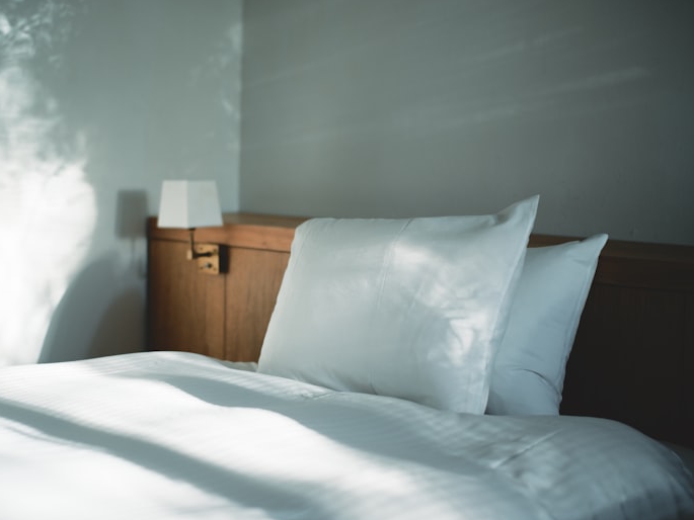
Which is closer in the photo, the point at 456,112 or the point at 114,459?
the point at 114,459

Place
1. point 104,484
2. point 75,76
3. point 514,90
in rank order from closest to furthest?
point 104,484 → point 514,90 → point 75,76

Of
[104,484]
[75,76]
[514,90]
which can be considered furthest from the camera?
[75,76]

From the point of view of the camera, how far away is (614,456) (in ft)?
4.54

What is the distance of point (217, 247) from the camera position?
2835mm

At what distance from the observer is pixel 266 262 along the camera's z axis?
270cm

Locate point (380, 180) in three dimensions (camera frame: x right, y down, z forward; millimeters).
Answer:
(111, -266, 2865)

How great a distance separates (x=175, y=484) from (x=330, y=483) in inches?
8.8

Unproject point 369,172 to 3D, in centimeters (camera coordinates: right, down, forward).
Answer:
(7, -30, 290)

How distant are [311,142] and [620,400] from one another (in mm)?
1574

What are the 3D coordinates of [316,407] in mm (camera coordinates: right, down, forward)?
(-58, 280, 1623)

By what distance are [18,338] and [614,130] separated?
6.60 feet

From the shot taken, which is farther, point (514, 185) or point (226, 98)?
point (226, 98)

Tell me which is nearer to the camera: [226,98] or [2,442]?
[2,442]

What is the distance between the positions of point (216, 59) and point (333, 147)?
675 mm

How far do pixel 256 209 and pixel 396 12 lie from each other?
0.97m

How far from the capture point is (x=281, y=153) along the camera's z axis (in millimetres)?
3234

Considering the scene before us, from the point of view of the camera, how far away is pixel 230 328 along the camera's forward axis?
2.86 m

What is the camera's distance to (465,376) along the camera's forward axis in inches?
67.5

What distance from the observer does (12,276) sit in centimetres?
284

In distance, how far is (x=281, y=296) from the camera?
2.07 meters

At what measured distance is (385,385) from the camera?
1769mm

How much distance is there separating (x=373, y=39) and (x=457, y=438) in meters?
1.76
